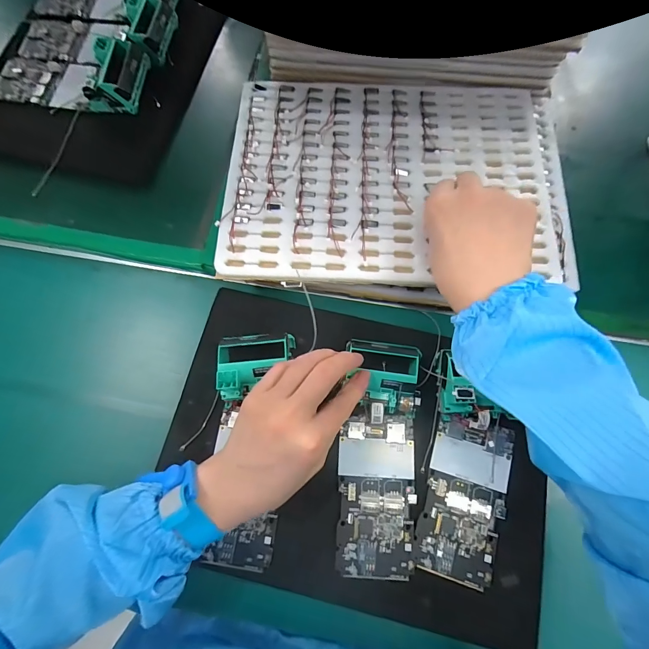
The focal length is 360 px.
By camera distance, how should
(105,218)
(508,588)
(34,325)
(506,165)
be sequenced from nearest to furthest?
(508,588), (506,165), (105,218), (34,325)

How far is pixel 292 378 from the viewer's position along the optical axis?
0.865 feet

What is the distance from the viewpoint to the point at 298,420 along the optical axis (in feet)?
0.80

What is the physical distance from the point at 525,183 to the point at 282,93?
0.27 m

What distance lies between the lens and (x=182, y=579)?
246 mm

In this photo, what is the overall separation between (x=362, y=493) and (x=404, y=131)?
0.36 m

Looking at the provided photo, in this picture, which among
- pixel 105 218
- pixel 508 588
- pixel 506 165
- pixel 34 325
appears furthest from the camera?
pixel 34 325

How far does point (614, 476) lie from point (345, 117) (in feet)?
1.22

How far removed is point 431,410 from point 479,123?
0.978 ft

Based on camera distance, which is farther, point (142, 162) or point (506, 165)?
point (142, 162)

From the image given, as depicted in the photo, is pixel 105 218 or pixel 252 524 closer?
pixel 252 524

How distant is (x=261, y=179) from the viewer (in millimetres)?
347

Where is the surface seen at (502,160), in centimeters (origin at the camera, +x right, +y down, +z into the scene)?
(17.8, -16.4, 35.6)

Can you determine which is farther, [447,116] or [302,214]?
[447,116]

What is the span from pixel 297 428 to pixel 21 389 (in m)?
1.03

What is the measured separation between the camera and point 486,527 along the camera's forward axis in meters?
0.30

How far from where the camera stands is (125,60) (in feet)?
1.22

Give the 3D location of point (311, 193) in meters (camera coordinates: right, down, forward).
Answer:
(-0.013, -0.127, 0.344)

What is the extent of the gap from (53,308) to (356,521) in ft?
3.12

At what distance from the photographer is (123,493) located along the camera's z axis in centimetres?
26.6

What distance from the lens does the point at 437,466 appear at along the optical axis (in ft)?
1.05

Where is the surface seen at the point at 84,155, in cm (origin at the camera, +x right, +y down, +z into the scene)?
(-24.9, -17.5, 36.9)

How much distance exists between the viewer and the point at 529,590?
11.58 inches
